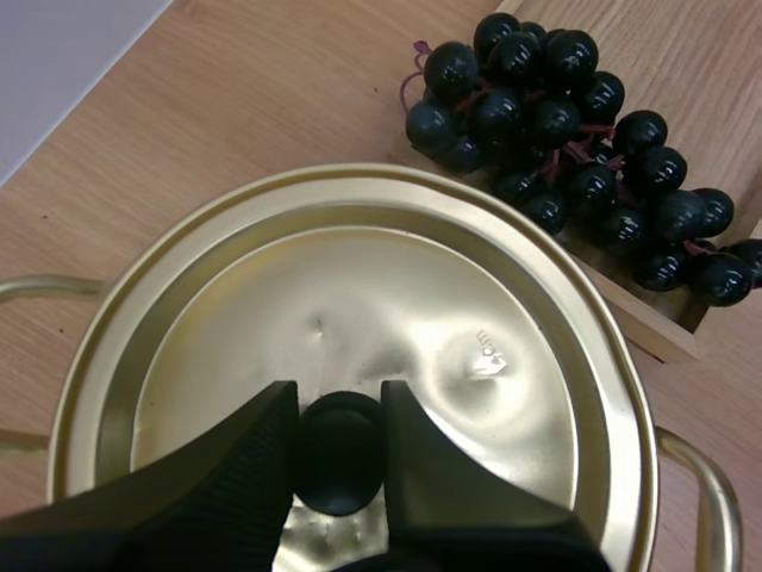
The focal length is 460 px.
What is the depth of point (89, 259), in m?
0.22
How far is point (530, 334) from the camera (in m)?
0.14
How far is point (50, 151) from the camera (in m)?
0.23
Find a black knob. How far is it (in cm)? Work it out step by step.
Location: (339, 458)
Edge pixels: (338, 392), (338, 516)
Apparent size = 516 - 392 = 124 px
Physical size ≈ 3.0 cm
Distance = focal length * physical size / apparent size = 460 * 3.0 / 124 = 11.1 cm
